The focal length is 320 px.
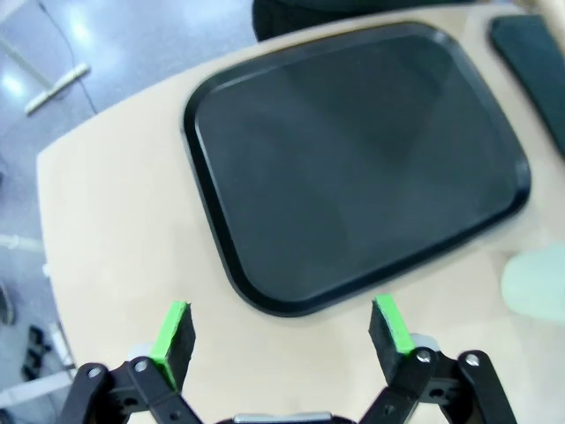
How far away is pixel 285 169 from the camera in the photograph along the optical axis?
0.984ft

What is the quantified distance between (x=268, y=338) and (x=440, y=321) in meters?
0.16

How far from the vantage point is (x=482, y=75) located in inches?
12.48

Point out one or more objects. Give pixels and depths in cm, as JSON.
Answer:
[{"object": "tumbler", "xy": [533, 283], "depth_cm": 21.3}]

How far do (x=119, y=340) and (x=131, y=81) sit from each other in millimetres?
1397

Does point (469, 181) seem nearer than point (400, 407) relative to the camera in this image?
No

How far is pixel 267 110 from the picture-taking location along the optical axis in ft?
1.03

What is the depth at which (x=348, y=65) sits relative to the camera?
319 mm

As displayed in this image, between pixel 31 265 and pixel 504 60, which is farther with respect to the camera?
pixel 31 265

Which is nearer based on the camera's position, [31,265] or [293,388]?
[293,388]

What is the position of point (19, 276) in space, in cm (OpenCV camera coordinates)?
(-128.5, 28.5, 117.2)

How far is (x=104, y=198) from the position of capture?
1.013 feet

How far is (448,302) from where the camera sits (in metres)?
0.27

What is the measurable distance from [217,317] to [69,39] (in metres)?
2.04

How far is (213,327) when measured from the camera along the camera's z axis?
0.28 meters

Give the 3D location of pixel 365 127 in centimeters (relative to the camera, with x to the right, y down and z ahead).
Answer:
(8.4, -9.0, 30.4)

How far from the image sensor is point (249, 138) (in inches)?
12.11

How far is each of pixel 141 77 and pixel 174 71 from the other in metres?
0.17
